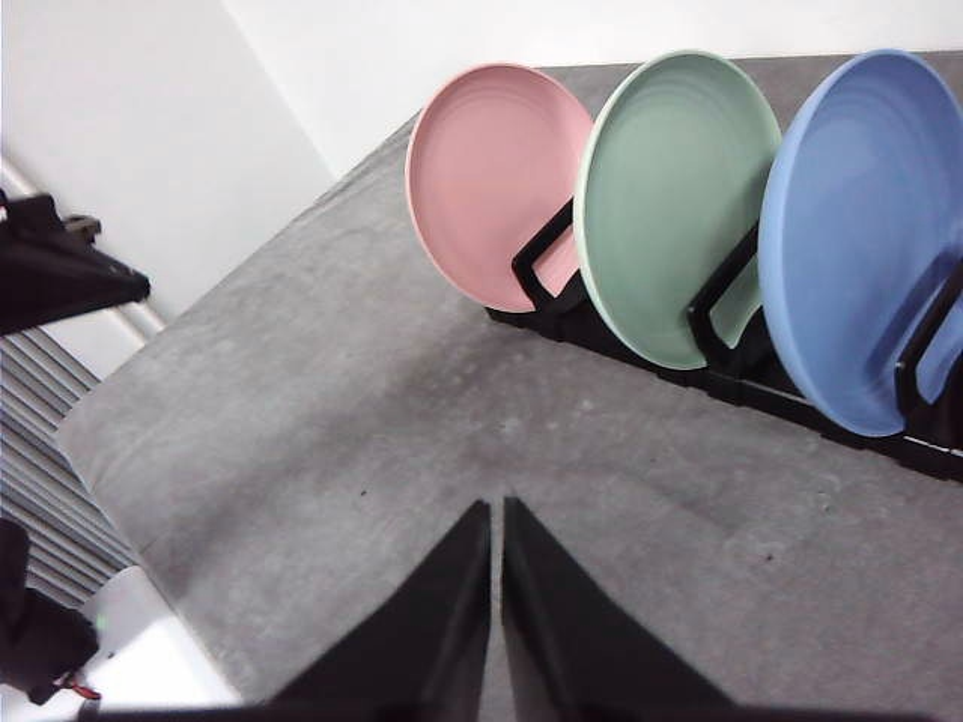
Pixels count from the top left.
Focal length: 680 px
you're the gripper. is the blue plate at <861, 224> less than 86 centimetres from your fingertips?
yes
Calculate the gripper-frame translation, excluding approach, that aligns the gripper with the green plate at <683, 142>. Measure in centimeters.
12.6 centimetres right, 4.3 centimetres up
Sideways adjustment for the long black plastic dish rack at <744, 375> in centimeters?
16.3 centimetres right
